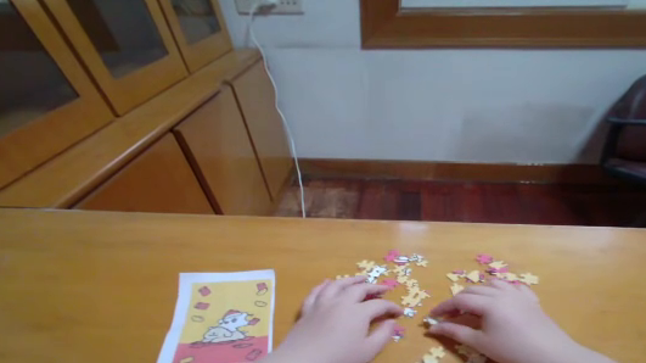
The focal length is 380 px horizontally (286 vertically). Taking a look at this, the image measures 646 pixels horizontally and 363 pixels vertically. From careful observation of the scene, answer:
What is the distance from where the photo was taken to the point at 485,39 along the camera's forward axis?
151.0 centimetres

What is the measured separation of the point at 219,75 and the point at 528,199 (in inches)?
60.13

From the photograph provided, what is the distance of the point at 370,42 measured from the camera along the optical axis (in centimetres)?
156.6

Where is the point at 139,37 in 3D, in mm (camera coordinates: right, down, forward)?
(-585, -598, 1491)

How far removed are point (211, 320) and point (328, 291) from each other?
137mm

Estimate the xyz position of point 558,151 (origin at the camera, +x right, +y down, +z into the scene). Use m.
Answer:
(1.079, -0.183, 1.717)

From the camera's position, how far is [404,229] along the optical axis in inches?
20.48

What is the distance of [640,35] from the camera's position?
1.416 metres

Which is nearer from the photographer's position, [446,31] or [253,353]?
[253,353]

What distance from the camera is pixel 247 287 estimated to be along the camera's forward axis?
0.437 meters

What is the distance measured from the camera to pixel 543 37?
1.474 meters

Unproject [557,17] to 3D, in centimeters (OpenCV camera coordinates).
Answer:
(81.5, -73.7, 142.6)

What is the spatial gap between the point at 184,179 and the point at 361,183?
1.053m

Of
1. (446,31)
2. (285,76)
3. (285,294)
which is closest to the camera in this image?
(285,294)

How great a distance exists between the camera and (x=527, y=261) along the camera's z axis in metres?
0.441

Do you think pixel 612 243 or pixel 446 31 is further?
pixel 446 31

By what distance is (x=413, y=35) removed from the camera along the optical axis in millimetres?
1519

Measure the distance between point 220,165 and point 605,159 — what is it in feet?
4.841

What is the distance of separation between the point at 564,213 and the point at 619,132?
658 mm

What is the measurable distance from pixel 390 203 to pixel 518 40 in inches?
37.36

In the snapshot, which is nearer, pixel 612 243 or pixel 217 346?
pixel 217 346

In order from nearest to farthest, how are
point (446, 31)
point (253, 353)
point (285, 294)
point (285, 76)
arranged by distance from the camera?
point (253, 353) → point (285, 294) → point (446, 31) → point (285, 76)

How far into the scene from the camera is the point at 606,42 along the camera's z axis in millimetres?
1462
